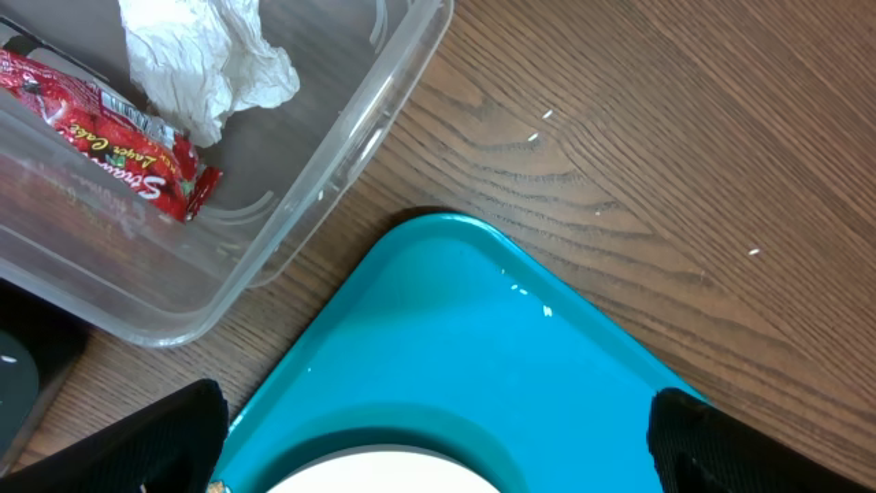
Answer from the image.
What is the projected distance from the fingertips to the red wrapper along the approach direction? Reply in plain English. It's 0.121m.
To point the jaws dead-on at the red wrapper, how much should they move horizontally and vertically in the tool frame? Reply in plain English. 0.135m left and 0.031m up to line up with the red wrapper.
